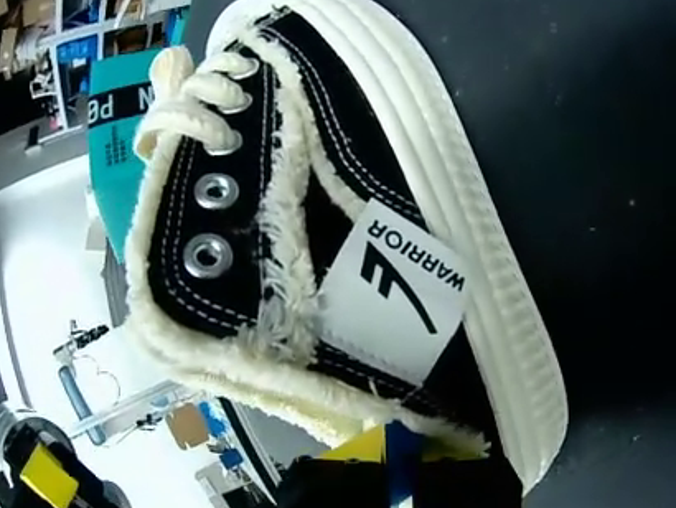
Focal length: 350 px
Compute the depth of the point at [197, 126] in camera coordinates. [meters] 0.086 m
How long would a straight line from the point at [251, 73] to the point at [197, 126] be? [meters] 0.031 m
Quick one: depth of the point at [330, 88]? [meters] 0.098 m
How far do you reckon the point at [330, 88] is from the point at [559, 84]? [meters] 0.068 m
Work out which of the point at [314, 317] and the point at [251, 73] is closer to the camera. the point at [314, 317]
Which object lies further away from the lens, the point at [513, 170] or the point at [559, 84]? the point at [513, 170]
From this vantage point, how far off is the point at [210, 370]? [meters] 0.066 m
